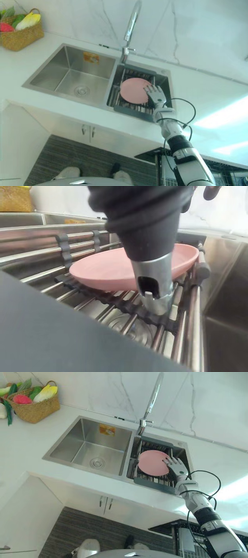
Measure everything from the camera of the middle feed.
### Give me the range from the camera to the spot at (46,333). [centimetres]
4.4 cm

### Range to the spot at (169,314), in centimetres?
10.2 cm

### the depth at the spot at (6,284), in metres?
0.070 m

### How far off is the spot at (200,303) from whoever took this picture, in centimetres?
8.2 cm

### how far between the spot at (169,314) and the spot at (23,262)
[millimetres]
192 mm

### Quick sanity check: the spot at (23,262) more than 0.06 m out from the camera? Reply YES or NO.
YES

